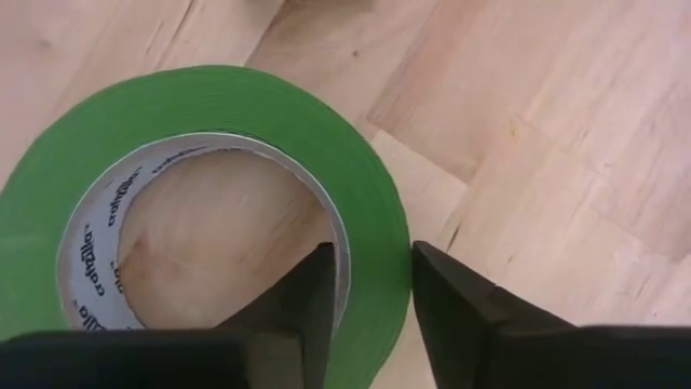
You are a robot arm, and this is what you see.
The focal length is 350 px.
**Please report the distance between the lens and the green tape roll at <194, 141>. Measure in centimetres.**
10.1

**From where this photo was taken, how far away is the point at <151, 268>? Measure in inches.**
4.8

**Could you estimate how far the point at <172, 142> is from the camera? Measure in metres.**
0.100

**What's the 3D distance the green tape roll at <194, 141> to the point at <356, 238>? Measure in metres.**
0.055

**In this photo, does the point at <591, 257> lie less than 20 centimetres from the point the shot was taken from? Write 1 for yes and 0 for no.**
1

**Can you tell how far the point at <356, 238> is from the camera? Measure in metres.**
0.106

